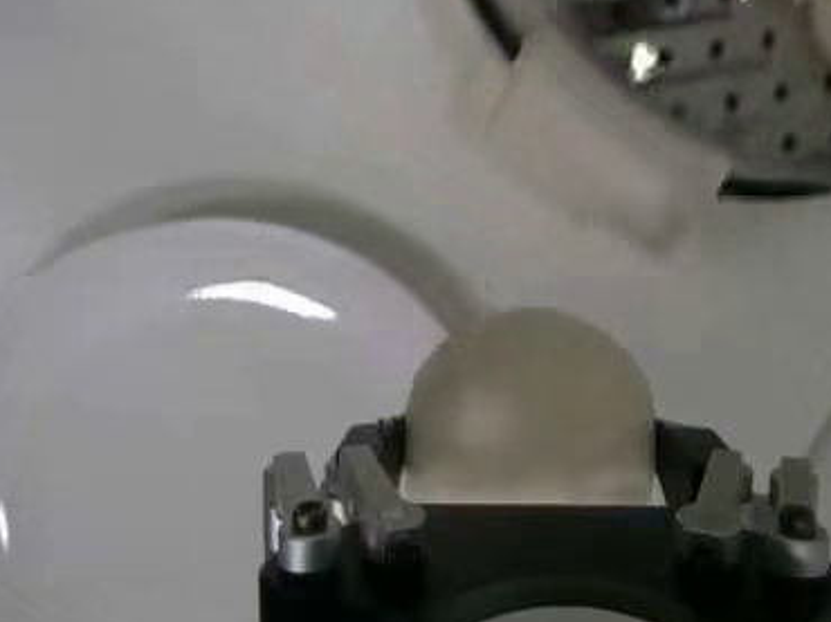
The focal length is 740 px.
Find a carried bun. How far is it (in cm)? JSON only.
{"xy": [533, 407], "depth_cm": 21.3}
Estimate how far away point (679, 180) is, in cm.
25.6
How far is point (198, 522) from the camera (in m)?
0.41
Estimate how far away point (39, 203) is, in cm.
39.7
